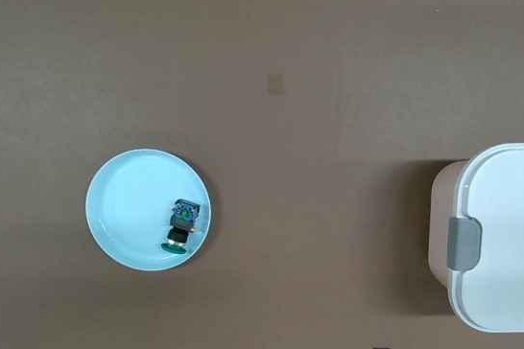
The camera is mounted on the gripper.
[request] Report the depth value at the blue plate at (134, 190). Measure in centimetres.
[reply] 56.5cm.
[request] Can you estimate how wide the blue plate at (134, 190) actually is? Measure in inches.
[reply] 7.3in.
